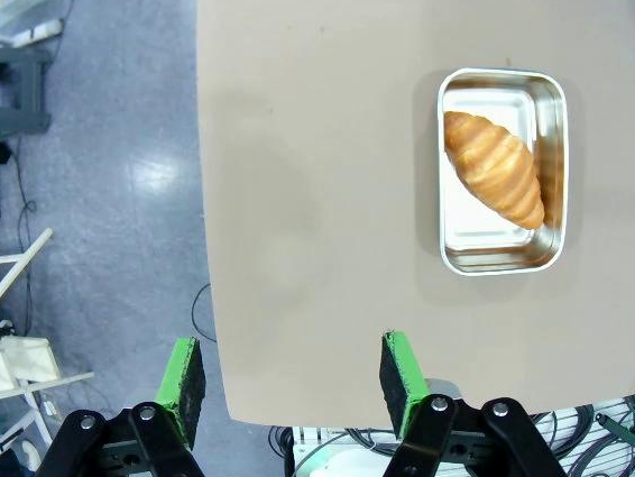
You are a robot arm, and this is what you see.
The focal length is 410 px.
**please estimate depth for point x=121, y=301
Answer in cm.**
approximately 147.5 cm

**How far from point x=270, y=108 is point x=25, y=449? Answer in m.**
approximately 2.599 m

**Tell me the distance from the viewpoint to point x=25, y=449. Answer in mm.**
approximately 1758 mm

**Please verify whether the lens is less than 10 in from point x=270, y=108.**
no

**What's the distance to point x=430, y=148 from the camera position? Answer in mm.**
approximately 384 mm

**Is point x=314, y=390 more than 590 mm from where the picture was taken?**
no

